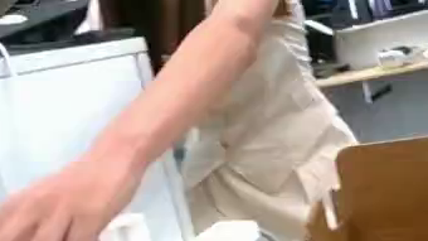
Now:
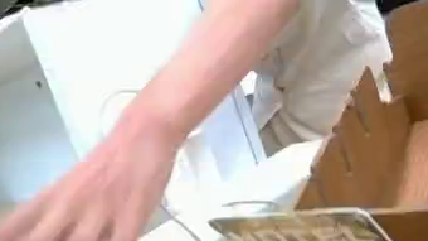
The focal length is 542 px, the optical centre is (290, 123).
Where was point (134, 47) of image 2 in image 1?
[72, 120]
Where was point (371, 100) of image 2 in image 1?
[323, 231]
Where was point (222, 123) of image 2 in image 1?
[152, 195]
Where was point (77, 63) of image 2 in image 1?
[14, 137]
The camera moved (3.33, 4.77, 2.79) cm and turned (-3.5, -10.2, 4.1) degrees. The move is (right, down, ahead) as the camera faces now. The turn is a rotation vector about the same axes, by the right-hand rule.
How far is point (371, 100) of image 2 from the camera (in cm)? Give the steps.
In image 1: (323, 231)
Lens distortion: small
Corrected for the turn = (323, 231) rotated by (3.5, 10.2, -4.1) degrees = (428, 193)
Disparity in y = 193 - 100 = 93 px
Pixels from centre = 193 - 123 = 70 px
Depth = (focal length * move down - pixels from centre * move ahead) / disparity = (542 * 4.77 - 70 * 2.79) / 93 = (2585.34 - 195.3) / 93 = 2390.04 / 93 = 25.7 cm
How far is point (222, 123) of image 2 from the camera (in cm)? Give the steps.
In image 1: (152, 195)
Lens distortion: small
Corrected for the turn = (152, 195) rotated by (3.5, 10.2, -4.1) degrees = (256, 166)
Disparity in y = 166 - 123 = 43 px
Pixels from centre = 166 - 123 = 43 px
Depth = (focal length * move down - pixels from centre * move ahead) / disparity = (542 * 4.77 - 43 * 2.79) / 43 = (2585.34 - 119.97) / 43 = 2465.37 / 43 = 57.3 cm
